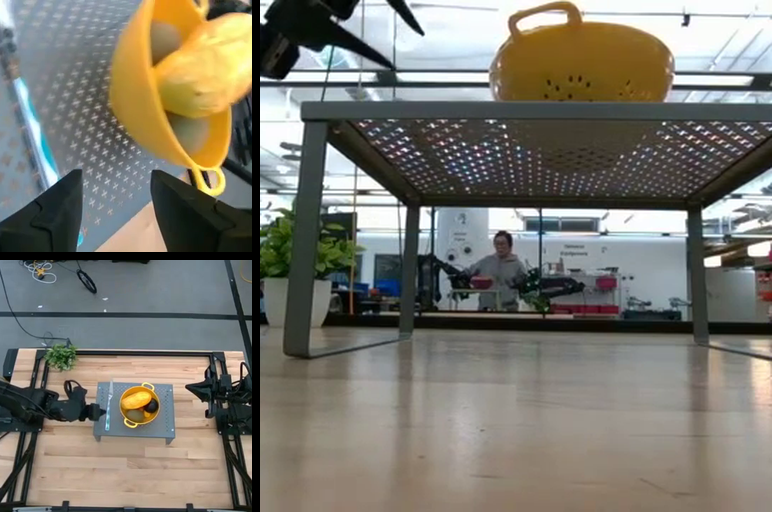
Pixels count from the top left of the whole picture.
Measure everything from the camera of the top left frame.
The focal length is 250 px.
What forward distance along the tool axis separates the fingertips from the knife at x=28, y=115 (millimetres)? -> 64 millimetres or so.
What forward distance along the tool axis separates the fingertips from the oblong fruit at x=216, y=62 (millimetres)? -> 56 millimetres or so.
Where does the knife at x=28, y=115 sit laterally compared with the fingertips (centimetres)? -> 5.5 centimetres left to line up with the knife at x=28, y=115.
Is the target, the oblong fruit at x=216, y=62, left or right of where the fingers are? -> The oblong fruit at x=216, y=62? right.
